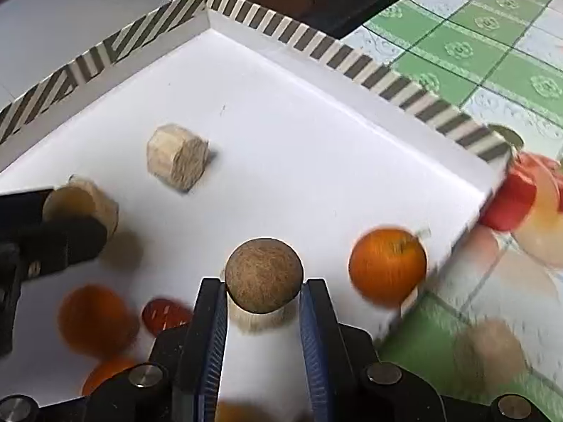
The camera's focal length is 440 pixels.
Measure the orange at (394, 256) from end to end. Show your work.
Physical size ~ 3.1 cm
Opposite edges: (360, 294), (414, 234)
Size in pixels = sqrt((414 - 360)**2 + (294 - 234)**2) = 81 px
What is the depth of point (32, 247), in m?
0.131
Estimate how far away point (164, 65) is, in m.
0.279
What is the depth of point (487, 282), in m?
0.170
